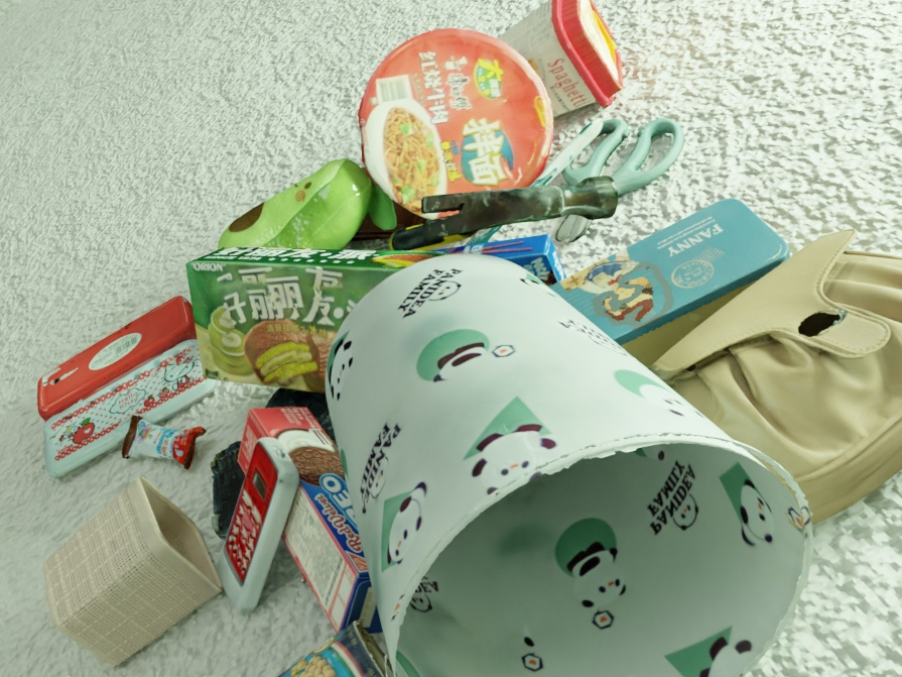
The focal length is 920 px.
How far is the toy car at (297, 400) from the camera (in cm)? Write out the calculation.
Endpoints: (267, 402), (334, 436)
True span: about 6.7 cm
Span in the image = sqrt((334 - 267)^2 + (436 - 402)^2) = 75 px
Depth = focal length * true span / span in the image = 920 * 6.7 / 75 = 82.2 cm
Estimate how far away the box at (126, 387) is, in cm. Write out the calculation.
Endpoints: (42, 428), (197, 343)
True span: about 18.8 cm
Span in the image = sqrt((197 - 42)^2 + (428 - 343)^2) = 177 px
Depth = focal length * true span / span in the image = 920 * 18.8 / 177 = 97.7 cm
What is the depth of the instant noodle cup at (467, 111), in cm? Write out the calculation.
Endpoints: (357, 117), (554, 117)
True span: about 19.7 cm
Span in the image = 554 - 357 = 197 px
Depth = focal length * true span / span in the image = 920 * 19.7 / 197 = 92.0 cm
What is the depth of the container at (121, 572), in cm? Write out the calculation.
Endpoints: (65, 634), (192, 520)
True span: about 13.8 cm
Span in the image = sqrt((192 - 65)^2 + (634 - 520)^2) = 171 px
Depth = focal length * true span / span in the image = 920 * 13.8 / 171 = 74.2 cm
